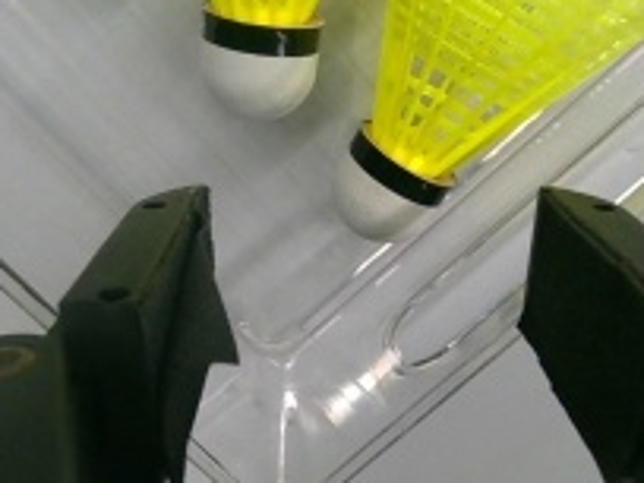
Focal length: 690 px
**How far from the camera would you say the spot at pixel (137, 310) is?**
7.7 cm

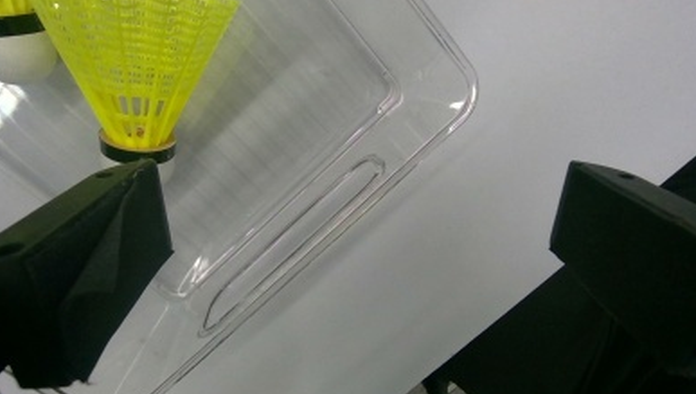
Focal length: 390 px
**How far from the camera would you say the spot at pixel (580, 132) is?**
20.3 cm

